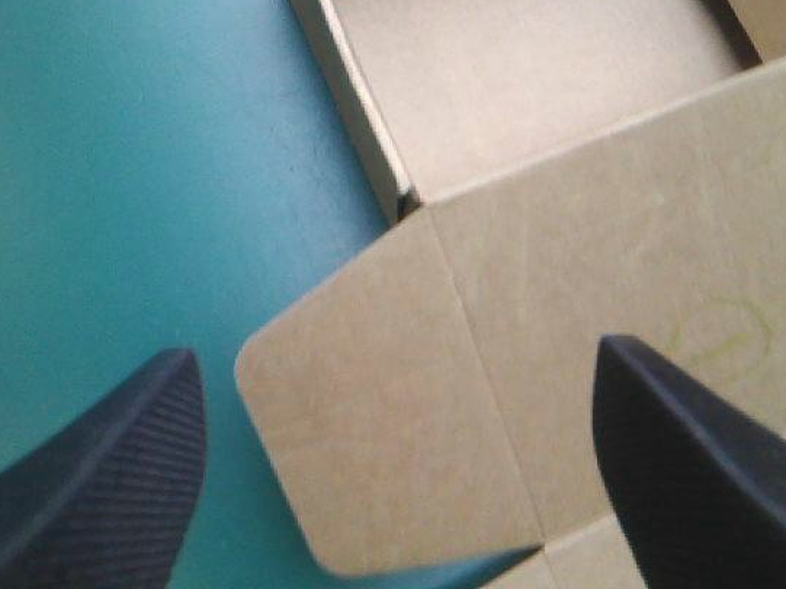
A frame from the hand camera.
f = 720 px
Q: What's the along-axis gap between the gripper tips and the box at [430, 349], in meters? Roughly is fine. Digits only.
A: 0.16
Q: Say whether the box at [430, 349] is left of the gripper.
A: no
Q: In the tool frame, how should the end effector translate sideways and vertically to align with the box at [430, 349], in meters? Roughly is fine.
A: right 0.02 / down 0.09
